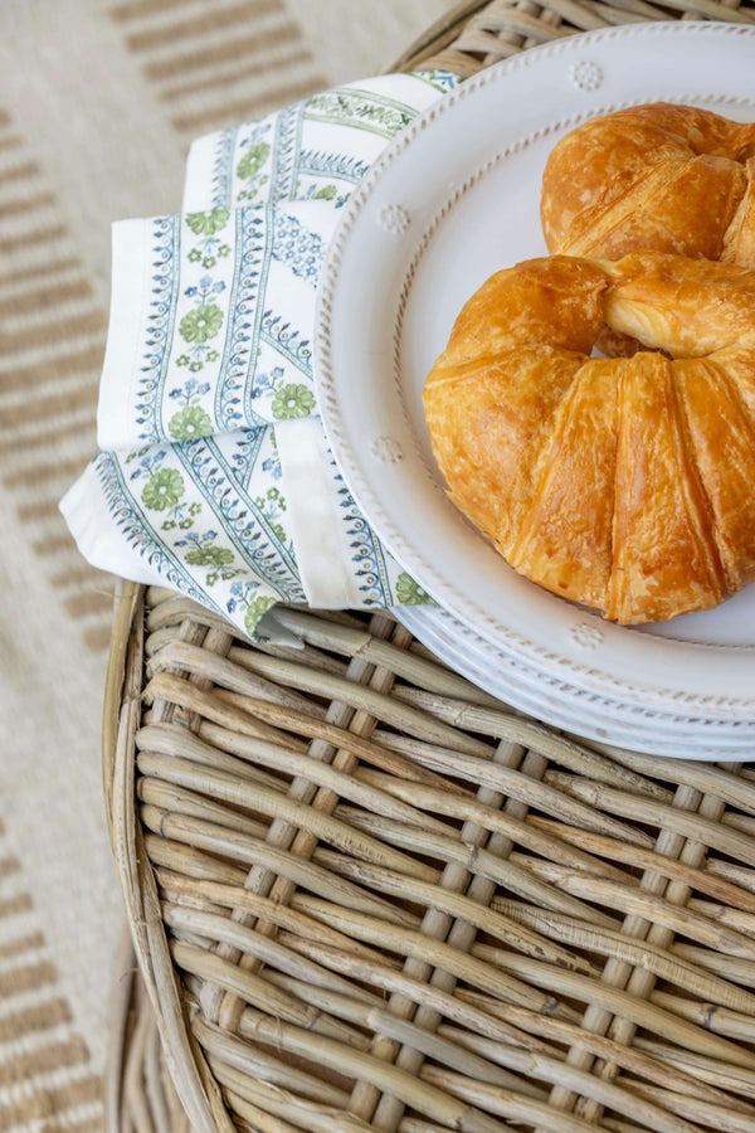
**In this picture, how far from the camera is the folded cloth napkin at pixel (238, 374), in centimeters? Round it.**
68 centimeters.

